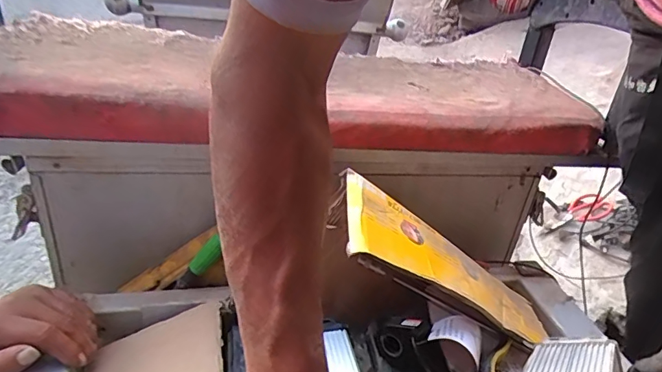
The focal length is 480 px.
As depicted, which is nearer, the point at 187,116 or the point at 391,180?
the point at 187,116

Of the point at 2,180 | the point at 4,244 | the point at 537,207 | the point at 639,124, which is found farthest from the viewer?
the point at 2,180

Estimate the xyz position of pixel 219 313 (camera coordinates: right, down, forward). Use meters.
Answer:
(-0.122, 0.143, 0.543)

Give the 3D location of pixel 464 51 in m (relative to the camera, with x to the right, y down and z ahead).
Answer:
(0.722, -0.721, 2.552)

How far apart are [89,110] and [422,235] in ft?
1.215

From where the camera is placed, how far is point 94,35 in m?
0.700

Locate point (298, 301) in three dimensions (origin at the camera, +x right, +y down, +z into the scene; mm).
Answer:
(-21, 77, 319)

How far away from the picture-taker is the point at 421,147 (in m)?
0.606

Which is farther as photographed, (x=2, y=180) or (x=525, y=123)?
(x=2, y=180)

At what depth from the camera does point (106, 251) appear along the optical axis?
60.5cm

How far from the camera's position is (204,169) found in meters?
0.590

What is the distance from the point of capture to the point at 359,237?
0.453m

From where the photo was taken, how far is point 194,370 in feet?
1.565

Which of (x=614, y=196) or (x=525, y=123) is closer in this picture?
(x=525, y=123)

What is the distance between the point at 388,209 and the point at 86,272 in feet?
1.247

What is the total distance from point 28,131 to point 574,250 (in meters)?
1.152

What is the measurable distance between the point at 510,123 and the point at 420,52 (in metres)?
2.204

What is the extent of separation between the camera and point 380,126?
575 mm

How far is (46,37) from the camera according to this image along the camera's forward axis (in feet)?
2.180

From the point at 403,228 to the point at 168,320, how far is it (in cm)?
28.1

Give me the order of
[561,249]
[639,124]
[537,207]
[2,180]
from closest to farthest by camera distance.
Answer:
1. [639,124]
2. [537,207]
3. [561,249]
4. [2,180]

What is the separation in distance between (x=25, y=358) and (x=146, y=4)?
91.7cm

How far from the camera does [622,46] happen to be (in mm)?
1890
